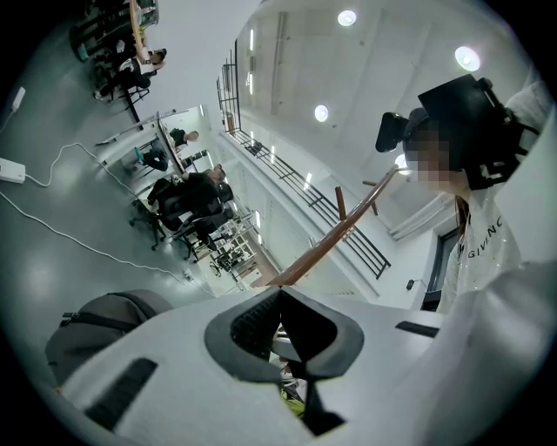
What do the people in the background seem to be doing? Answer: Sitting and working at desks
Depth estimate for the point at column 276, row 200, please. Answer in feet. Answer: 12.9 ft.
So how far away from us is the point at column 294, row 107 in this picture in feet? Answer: 16.1 ft.
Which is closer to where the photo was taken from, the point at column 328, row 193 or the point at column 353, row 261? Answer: The point at column 353, row 261.
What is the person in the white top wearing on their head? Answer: The person has a bulky black headset on their head.
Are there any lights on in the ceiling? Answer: Yes, several round lights are lit in the ceiling.
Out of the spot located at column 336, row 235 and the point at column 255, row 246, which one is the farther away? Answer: The point at column 255, row 246.
